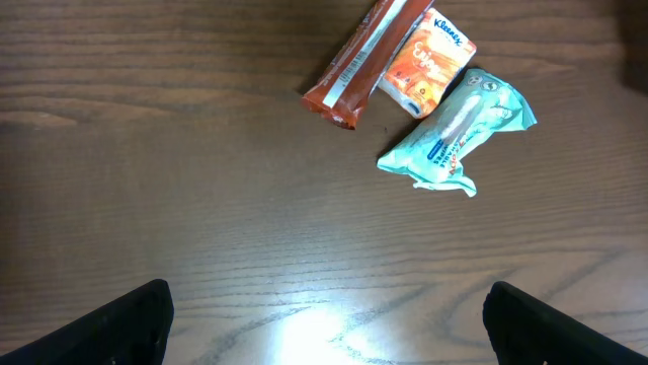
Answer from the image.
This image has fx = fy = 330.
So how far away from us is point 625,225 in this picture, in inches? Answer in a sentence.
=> The distance between the lens and point 625,225 is 12.9 inches.
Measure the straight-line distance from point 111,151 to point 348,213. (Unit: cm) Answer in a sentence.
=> distance from point 111,151 to point 348,213 is roughly 20.4 centimetres
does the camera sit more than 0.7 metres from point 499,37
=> no
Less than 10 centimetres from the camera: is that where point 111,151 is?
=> no
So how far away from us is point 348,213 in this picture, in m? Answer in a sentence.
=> In camera coordinates, point 348,213 has a depth of 0.293 metres.
